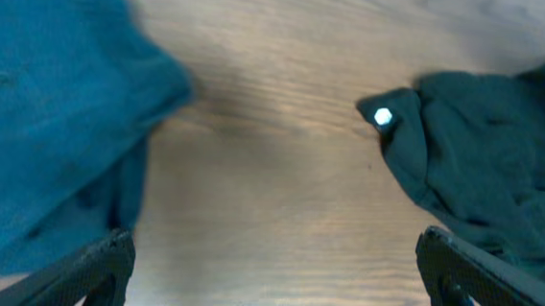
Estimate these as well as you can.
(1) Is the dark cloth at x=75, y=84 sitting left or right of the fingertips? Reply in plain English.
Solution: Horizontally, the dark cloth at x=75, y=84 is offset from the gripper to the left.
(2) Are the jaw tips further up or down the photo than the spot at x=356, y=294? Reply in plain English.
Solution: The jaw tips are further up in the photo.
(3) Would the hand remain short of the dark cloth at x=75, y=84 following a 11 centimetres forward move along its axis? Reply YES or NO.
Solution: YES
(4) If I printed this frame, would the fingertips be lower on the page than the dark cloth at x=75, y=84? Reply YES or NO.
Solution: YES.
